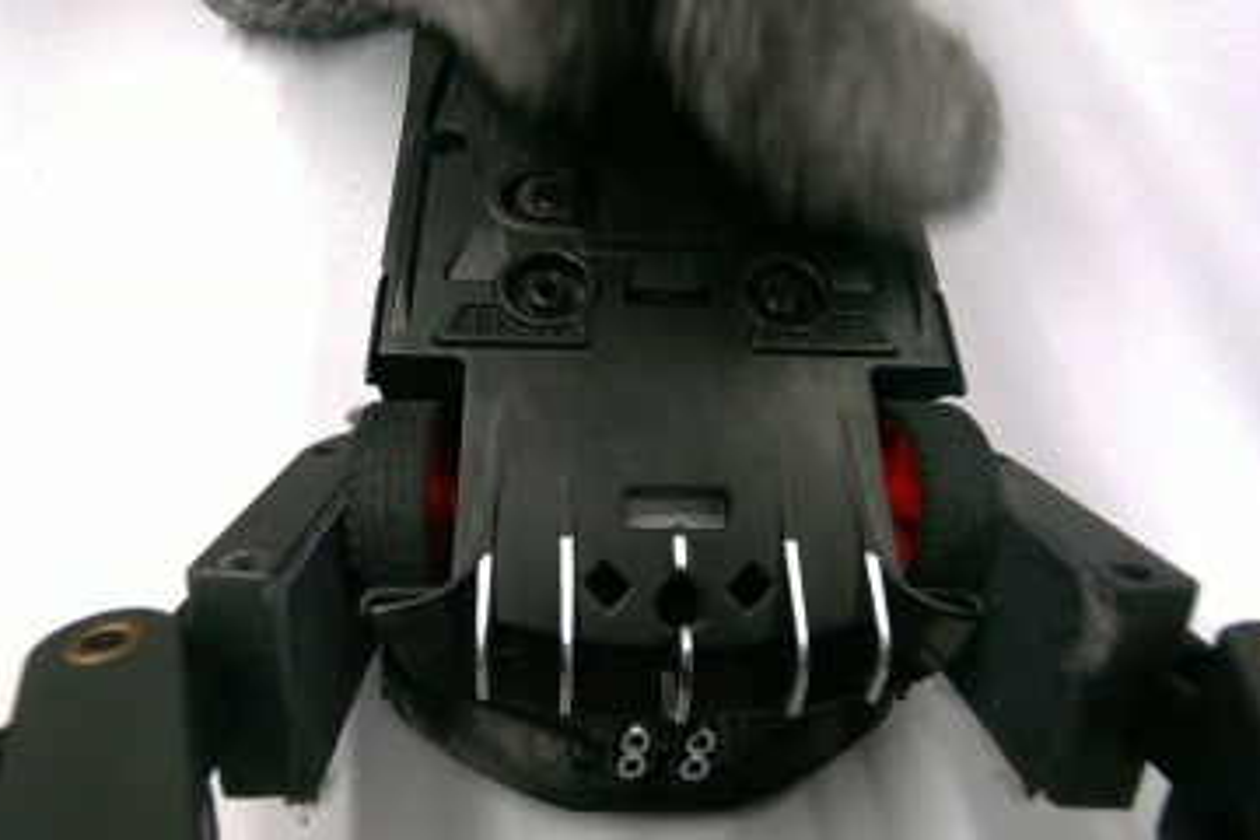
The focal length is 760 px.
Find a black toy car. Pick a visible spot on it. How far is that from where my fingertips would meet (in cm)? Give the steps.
Where the fingertips would meet: pixel (629, 478), depth ≈ 11.2 cm
Black toy car: pixel (670, 526), depth ≈ 6.9 cm
Forward = object depth - fingertip depth = 6.9 - 11.2 = -4.3 cm
Right of the fingertips ≈ 0.0 cm
Down from the fingertips ≈ 0.1 cm
Distance = sqrt(forward^2 + right^2 + down^2) = sqrt((-4.3)^2 + 0.0^2 + 0.1^2) = 4.3 cm
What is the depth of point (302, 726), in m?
0.063
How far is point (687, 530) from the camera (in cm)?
6.8
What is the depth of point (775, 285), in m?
0.082
